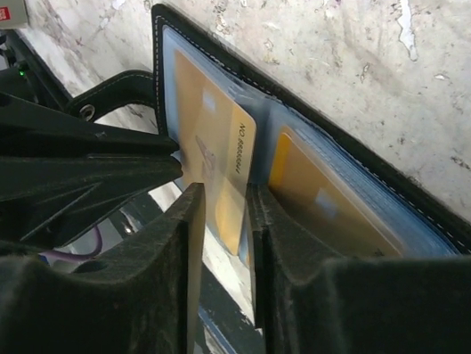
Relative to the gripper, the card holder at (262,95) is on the right.
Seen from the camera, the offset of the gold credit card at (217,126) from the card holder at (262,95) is 1.6 cm to the left, 0.9 cm down and 2.1 cm forward.
